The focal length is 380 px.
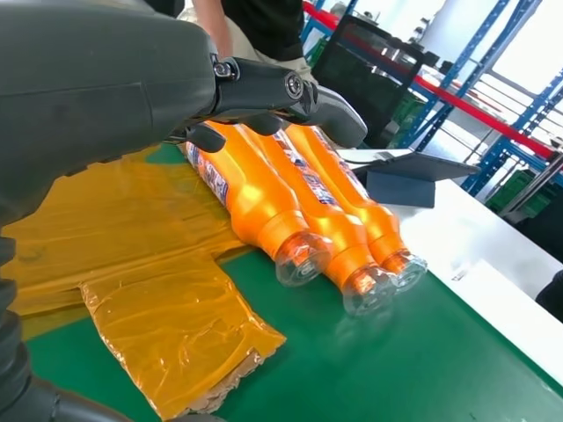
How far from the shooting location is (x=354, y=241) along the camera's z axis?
0.42m

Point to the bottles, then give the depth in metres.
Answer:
(252, 198), 0.402 metres

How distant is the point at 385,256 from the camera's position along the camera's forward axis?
45.5 centimetres

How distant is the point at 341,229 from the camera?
0.43 meters

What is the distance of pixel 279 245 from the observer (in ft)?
1.25

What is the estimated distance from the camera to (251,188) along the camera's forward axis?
0.41 meters
